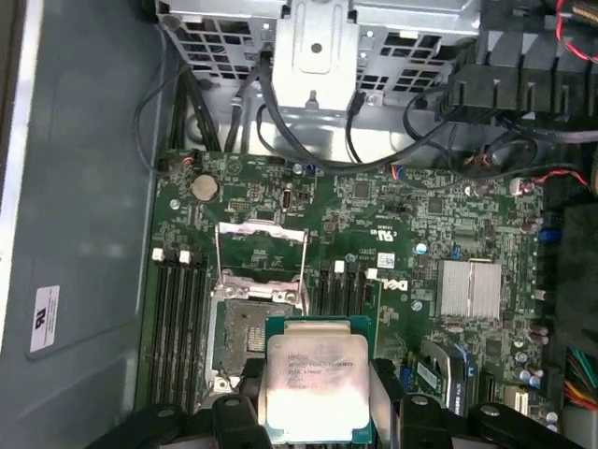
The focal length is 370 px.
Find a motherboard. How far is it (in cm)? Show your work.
Position in the image: (426, 259)
Endpoints: (146, 280), (534, 289)
Size in pixels = √((534 − 146)² + (289 − 280)²) = 388 px
Physical size ≈ 30.2 cm
Distance = focal length × physical size ÷ size in pixels = 370 × 30.2 ÷ 388 = 28.8 cm
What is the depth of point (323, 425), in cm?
15.1
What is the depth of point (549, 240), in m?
0.279
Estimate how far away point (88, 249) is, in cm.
21.2
